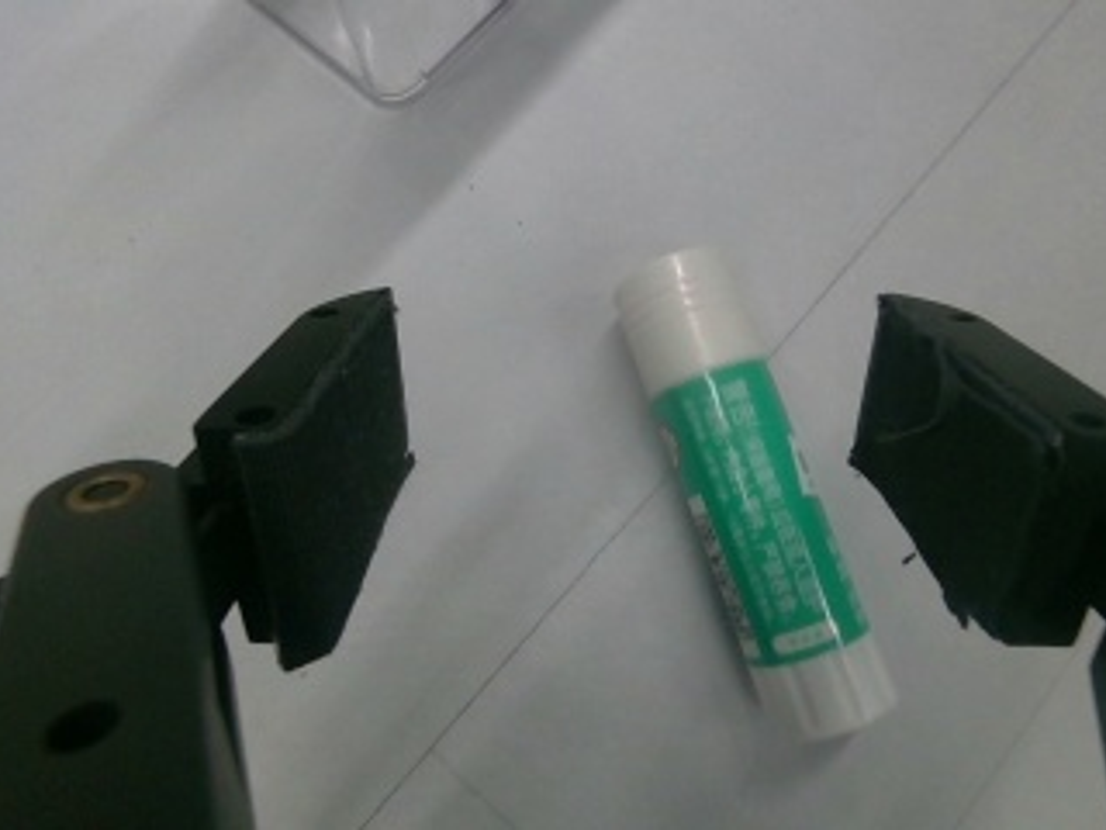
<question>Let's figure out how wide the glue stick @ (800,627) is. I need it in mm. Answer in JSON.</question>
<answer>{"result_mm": 23}</answer>
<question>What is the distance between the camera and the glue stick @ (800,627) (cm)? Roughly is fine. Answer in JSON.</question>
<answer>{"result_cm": 14}</answer>
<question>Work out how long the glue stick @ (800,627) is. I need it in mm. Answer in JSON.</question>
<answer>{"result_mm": 95}</answer>
